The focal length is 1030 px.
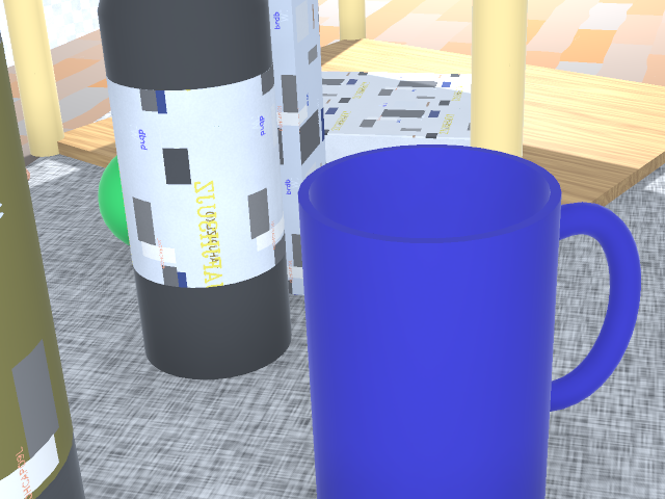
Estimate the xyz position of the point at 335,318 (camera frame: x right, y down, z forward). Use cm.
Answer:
(0.1, 1.9, 28.0)

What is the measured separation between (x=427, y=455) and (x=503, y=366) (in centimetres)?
3.3

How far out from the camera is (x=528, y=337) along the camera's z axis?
27.9cm

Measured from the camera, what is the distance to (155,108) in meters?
0.36

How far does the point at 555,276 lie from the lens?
286 mm

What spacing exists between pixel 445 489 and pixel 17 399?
0.385 ft

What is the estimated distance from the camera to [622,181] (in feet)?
1.79

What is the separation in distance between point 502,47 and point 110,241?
227 mm

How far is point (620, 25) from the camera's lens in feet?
2.96

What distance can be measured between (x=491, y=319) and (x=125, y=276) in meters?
0.26

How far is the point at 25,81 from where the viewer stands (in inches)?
24.53

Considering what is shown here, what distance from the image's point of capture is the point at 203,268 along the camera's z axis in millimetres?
380

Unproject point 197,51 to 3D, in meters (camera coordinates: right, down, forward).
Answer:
(-0.045, -0.066, 0.347)

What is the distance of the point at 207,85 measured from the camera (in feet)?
1.16

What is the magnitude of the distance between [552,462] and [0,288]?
189mm

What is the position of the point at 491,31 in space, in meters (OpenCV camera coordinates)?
(0.062, -0.085, 0.402)

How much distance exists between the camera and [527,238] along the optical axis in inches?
10.42
